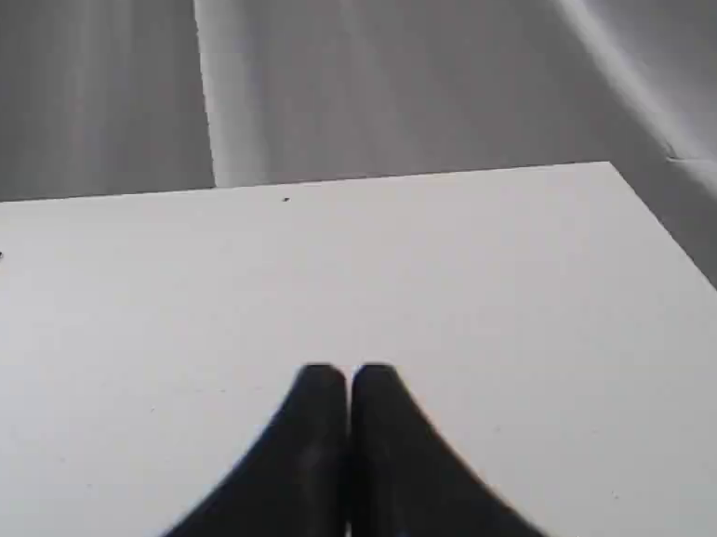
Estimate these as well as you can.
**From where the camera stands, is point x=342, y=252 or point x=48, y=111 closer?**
Comparing point x=342, y=252 with point x=48, y=111, the nearer to the camera is point x=342, y=252.

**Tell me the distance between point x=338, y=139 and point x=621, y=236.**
From point x=338, y=139 to point x=621, y=236 it is 91.9 centimeters.

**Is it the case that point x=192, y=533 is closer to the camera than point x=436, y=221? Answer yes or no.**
Yes

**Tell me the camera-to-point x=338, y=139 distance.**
Along the camera's viewing axis, point x=338, y=139 is 145.7 centimeters out.

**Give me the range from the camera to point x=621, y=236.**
From the viewpoint of this photo, point x=621, y=236 is 58.7 centimeters away.

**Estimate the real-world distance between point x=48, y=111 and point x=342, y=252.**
Measured in 3D, the distance from point x=48, y=111 to point x=342, y=252 is 101.7 centimeters.

